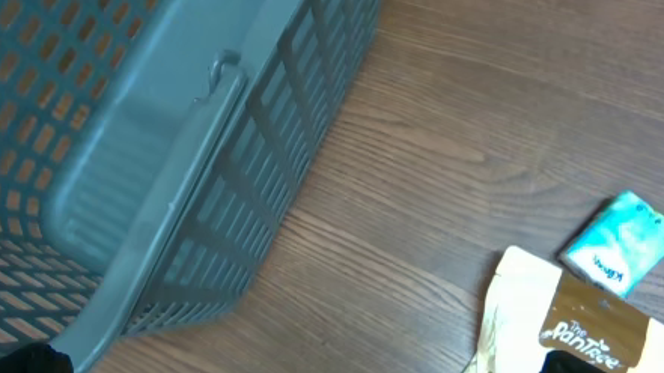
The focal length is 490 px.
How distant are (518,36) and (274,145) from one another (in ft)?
1.019

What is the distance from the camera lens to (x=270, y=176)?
12.85 inches

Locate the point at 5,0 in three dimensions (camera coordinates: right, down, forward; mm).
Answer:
(-257, -147, 369)

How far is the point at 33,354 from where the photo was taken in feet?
0.273

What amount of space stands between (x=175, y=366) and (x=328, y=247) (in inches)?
7.03

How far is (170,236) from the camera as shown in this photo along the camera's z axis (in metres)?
0.189

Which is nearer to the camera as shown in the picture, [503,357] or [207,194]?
[207,194]

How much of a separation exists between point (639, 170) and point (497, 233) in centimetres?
13.2

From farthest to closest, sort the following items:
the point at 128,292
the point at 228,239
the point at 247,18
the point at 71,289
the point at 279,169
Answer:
the point at 247,18 → the point at 71,289 → the point at 279,169 → the point at 228,239 → the point at 128,292

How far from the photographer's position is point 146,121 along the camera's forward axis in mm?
490

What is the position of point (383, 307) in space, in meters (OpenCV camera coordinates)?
(0.044, 0.106, 0.429)

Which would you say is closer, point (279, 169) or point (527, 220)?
point (279, 169)

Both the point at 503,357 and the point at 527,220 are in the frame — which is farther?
the point at 527,220

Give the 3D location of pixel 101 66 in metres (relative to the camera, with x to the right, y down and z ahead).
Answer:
(-0.230, -0.119, 0.474)

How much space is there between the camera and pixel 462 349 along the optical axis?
41.1 cm

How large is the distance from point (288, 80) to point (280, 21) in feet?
0.225

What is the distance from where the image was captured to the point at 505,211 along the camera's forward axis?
44.1cm

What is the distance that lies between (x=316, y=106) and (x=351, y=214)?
12.9cm

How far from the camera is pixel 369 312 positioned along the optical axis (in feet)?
1.407

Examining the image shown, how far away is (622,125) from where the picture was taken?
1.483ft

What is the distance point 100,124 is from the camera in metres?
0.488

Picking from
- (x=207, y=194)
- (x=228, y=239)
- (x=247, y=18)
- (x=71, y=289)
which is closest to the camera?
(x=207, y=194)

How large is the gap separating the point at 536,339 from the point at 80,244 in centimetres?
41.0
